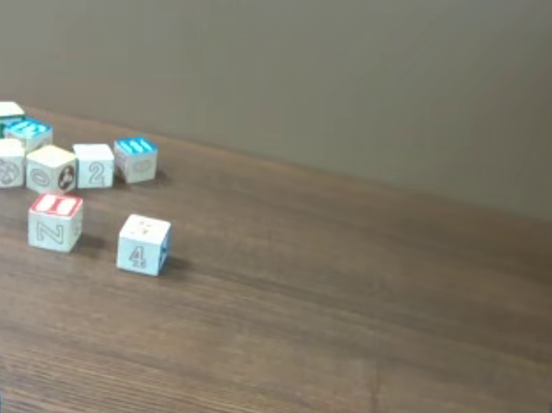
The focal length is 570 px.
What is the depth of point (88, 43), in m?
0.598
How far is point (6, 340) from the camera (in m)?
0.327
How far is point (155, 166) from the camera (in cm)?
52.8
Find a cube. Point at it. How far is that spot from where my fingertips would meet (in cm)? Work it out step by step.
Where the fingertips would meet: pixel (273, 404), depth ~ 9.5 cm
Cube: pixel (145, 234), depth ~ 39.8 cm
Ahead = object depth - fingertip depth = 39.8 - 9.5 = 30.3 cm
Right of the fingertips ~ -9.0 cm
Down from the fingertips ~ -0.7 cm
Total distance = sqrt(ahead**2 + right**2 + down**2) = sqrt(30.3**2 + (-9.0)**2 + (-0.7)**2) = 31.6 cm
